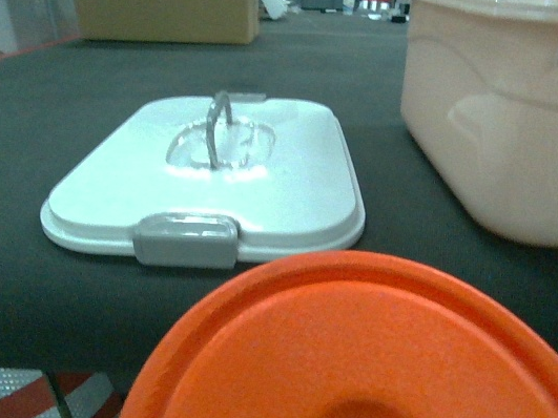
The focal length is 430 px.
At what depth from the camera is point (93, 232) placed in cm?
28.0

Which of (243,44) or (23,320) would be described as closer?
(23,320)

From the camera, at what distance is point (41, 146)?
438mm

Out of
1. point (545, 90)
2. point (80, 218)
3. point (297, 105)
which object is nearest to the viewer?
point (545, 90)

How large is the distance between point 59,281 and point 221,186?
0.444 feet

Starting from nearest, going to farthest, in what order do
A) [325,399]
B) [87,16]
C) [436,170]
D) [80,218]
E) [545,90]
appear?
[325,399] < [545,90] < [80,218] < [436,170] < [87,16]

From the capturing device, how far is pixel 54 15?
3.915ft

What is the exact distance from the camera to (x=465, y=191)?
0.311m

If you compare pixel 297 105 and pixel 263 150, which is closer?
pixel 263 150

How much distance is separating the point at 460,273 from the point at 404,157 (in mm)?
192

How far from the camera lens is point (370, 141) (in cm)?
46.6

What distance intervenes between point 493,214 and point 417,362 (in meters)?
0.239

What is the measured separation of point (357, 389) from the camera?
0.239 ft

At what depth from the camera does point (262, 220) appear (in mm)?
285

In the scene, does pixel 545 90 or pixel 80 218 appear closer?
pixel 545 90

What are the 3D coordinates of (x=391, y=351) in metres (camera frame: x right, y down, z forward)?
(0.020, 0.026, 0.075)

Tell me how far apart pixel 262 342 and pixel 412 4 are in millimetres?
427

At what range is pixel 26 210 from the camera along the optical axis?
1.043ft

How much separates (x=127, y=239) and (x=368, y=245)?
0.528ft

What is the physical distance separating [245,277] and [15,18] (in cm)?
122.6

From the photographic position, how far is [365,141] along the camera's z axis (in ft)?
1.527

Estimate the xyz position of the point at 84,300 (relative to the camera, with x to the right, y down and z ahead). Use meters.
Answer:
(-0.117, 0.055, 0.249)

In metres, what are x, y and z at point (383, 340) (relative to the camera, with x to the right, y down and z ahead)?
(0.019, 0.024, 0.076)
